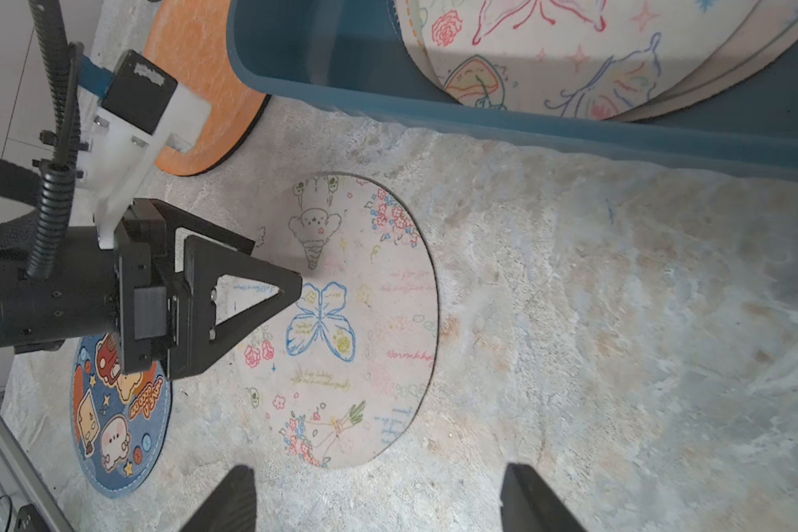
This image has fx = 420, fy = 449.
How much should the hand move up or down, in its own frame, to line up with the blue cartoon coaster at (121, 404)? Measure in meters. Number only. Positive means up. -0.229
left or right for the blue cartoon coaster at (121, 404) left
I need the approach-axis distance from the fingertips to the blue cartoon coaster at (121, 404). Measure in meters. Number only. 0.236
